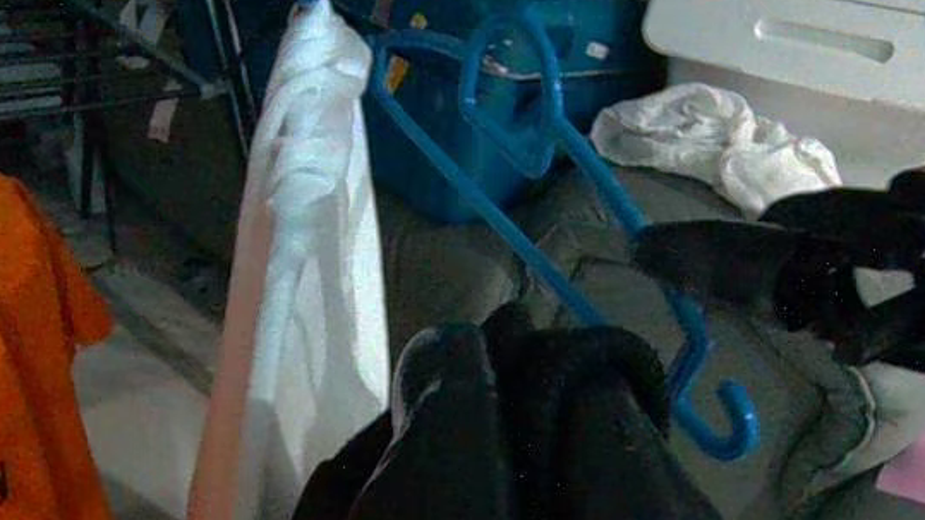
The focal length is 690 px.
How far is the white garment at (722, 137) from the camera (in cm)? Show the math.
Physical size ≈ 9.3 cm
Edge pixels: (705, 180), (740, 96)
Size in pixels = sqrt((740 - 705)^2 + (180 - 96)^2) = 91 px
Distance = focal length * physical size / size in pixels = 690 * 9.3 / 91 = 70.5 cm
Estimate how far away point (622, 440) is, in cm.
6.5
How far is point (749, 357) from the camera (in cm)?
68.0
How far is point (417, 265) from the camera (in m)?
0.828
